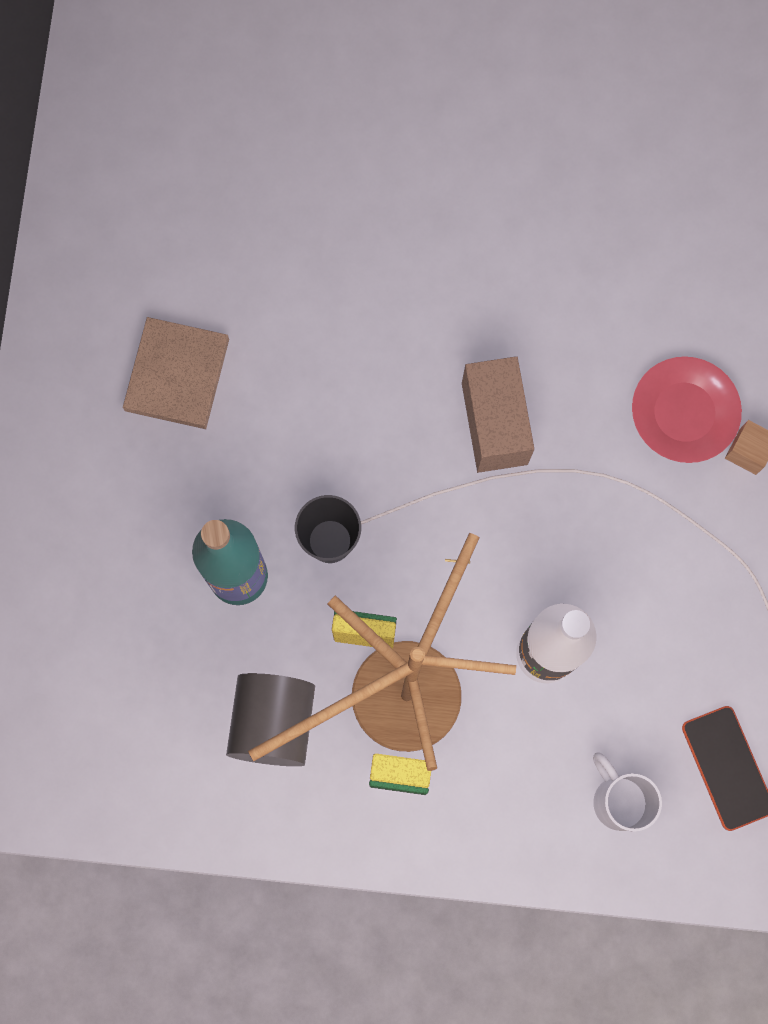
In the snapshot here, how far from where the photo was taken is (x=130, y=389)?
2020mm

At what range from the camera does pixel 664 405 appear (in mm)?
2039

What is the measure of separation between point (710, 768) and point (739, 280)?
2.119 ft

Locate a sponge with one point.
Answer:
(399, 774)

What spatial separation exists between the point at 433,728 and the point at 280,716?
0.368 metres

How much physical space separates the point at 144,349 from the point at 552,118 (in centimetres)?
63.7

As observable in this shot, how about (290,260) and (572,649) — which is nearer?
(572,649)

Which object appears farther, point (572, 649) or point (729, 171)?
point (729, 171)

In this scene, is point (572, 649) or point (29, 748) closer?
point (572, 649)

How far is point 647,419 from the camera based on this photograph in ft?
6.656

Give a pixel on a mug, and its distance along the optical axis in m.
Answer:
(625, 798), 1.940 m

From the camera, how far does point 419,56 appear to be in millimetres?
2138

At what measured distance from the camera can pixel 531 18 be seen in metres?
2.150

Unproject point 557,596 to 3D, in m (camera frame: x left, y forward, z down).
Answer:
(-0.222, 1.993, 0.108)

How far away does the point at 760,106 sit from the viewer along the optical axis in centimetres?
212.7

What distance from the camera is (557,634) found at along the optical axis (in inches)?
68.23

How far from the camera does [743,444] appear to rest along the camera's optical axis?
1986 millimetres

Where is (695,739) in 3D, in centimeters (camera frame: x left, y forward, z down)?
(-39.0, 195.1, 28.5)

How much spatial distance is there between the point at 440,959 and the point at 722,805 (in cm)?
102.0
